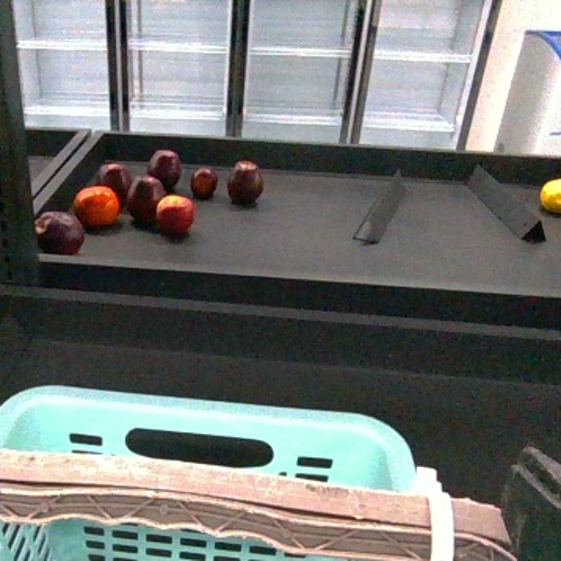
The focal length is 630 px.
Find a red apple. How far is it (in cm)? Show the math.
Pixel: (176, 212)
Edge pixels: (175, 196), (175, 235)
Size in the image = 235 - 196 = 39 px
True size ≈ 7.5 cm
Depth = focal length × true size / size in the image = 630 × 7.5 / 39 = 121.2 cm
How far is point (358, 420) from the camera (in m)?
0.441
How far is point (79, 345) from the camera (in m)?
0.865
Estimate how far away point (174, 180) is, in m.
1.425
